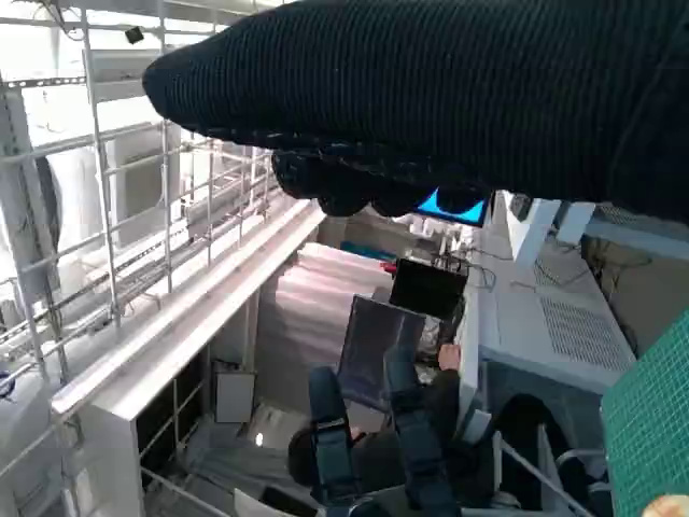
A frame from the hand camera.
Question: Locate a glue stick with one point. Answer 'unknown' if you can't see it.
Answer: unknown

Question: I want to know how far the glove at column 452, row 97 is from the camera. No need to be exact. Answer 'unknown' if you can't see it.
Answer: 0.06 m

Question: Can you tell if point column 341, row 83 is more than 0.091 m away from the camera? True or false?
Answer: false

